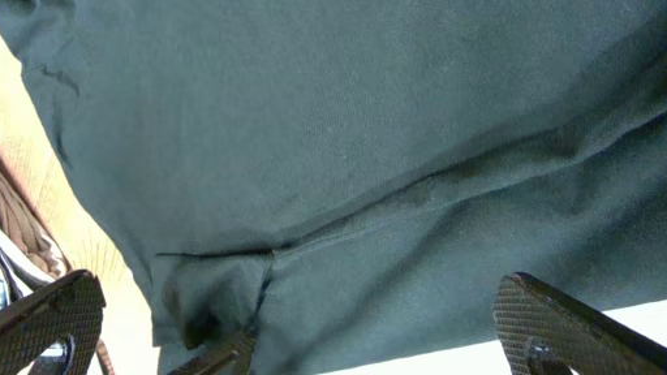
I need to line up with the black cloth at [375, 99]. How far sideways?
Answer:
4.0 centimetres right
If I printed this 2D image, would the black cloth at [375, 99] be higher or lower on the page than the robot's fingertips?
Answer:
higher
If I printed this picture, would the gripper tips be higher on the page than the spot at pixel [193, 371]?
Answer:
yes
